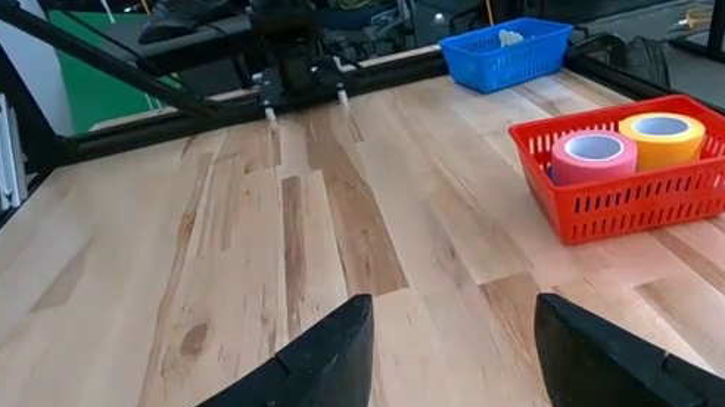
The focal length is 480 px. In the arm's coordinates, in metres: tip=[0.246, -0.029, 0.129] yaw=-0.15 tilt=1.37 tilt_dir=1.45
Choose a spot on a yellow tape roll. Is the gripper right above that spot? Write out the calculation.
Yellow tape roll: pixel (663, 131)
Spot straight below the gripper: below the image
Offset right in the image ≈ 0.168 m
Offset up in the image ≈ 0.267 m
Image right, in the arm's axes = (cos(yaw), sin(yaw)) = (cos(-0.15), sin(-0.15)) = (0.989, -0.149)
Image up, in the arm's axes = (-sin(yaw), cos(yaw)) = (0.149, 0.989)
Move = offset right × image right + offset up × image up = 0.168 × (0.989, -0.149) + 0.267 × (0.149, 0.989) = (0.206, 0.239) m
New position = tip + move = (0.246, -0.029) + (0.206, 0.239) = (0.452, 0.210) m
Length of the move = √(0.206² + 0.239²) = 0.316 m
Lined up (within 0.02 m)? 0.316 ≥ 0.02, so no
